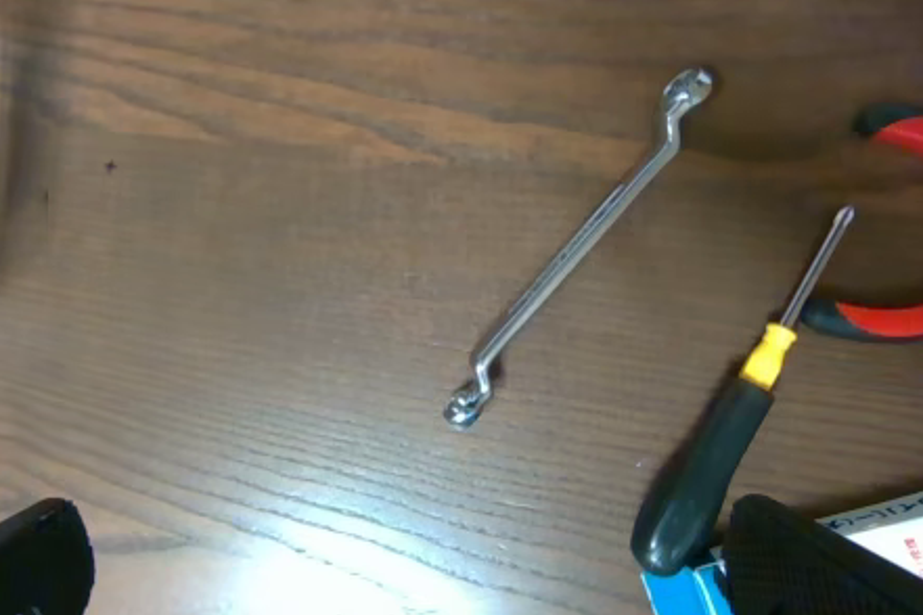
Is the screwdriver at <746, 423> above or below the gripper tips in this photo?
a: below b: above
b
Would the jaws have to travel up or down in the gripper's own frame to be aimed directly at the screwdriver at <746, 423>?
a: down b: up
a
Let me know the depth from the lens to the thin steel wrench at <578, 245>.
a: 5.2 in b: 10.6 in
b
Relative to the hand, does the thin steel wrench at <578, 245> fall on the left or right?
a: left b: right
b
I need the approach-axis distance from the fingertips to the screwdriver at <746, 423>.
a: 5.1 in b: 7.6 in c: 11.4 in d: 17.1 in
a
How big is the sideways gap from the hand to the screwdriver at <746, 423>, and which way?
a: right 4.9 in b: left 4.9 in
a
